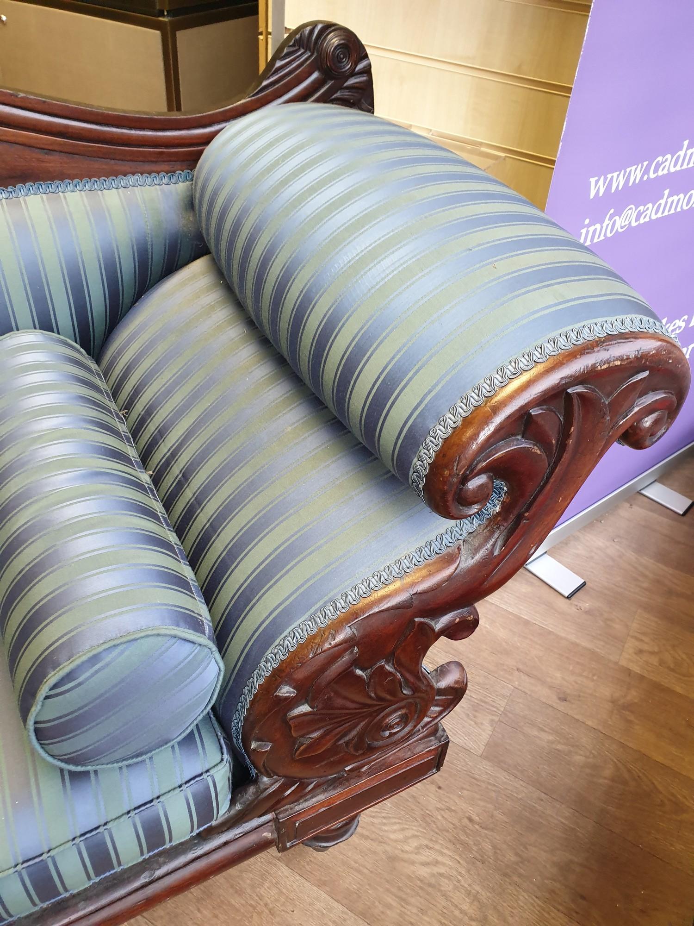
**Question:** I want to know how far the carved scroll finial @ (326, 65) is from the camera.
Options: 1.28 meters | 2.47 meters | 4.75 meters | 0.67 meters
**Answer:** 1.28 meters

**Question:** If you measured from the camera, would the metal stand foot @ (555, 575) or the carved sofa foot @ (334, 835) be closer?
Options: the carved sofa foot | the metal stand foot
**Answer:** the carved sofa foot

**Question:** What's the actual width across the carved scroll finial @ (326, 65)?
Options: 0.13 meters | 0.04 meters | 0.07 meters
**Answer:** 0.13 meters

